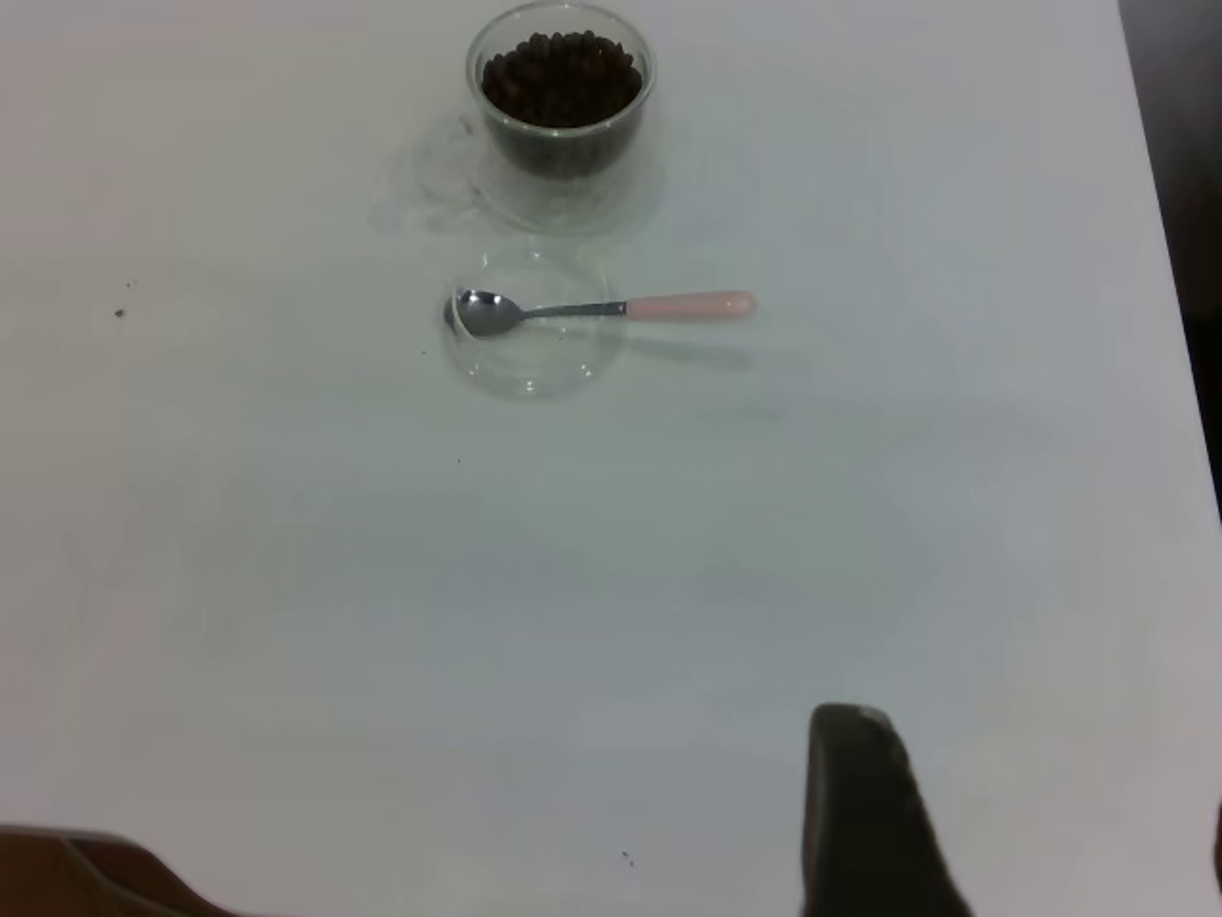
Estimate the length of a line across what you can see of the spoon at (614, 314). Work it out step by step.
True span: about 14.8 cm
Endpoints: (443, 314), (749, 314)
Span in the image = 749 - 443 = 306 px
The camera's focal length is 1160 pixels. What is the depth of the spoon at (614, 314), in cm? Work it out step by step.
Depth = focal length * true span / span in the image = 1160 * 14.8 / 306 = 56.1 cm
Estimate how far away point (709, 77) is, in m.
0.643
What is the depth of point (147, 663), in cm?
48.0
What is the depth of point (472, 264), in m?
0.580
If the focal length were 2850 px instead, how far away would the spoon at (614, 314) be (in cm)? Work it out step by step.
Depth = focal length * true span / span in the image = 2850 * 14.8 / 306 = 137.8 cm
